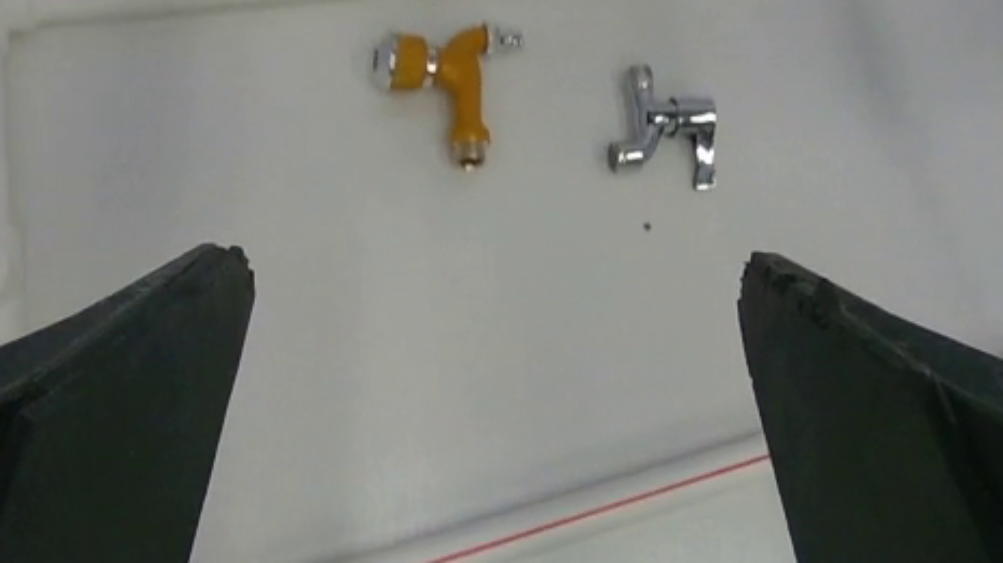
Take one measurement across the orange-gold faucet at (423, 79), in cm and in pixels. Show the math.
Physical size ~ 7.3 cm
Endpoints: (373, 63), (480, 97)
Size in the image = sqrt((480 - 373)**2 + (97 - 63)**2) = 112 px
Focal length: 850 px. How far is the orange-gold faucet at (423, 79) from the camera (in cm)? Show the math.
Depth = focal length * physical size / size in the image = 850 * 7.3 / 112 = 55.4 cm
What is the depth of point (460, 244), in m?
0.53
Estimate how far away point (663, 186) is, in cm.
58.7
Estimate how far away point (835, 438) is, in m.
0.11
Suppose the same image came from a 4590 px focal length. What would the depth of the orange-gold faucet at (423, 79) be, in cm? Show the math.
Depth = focal length * physical size / size in the image = 4590 * 7.3 / 112 = 299.2 cm
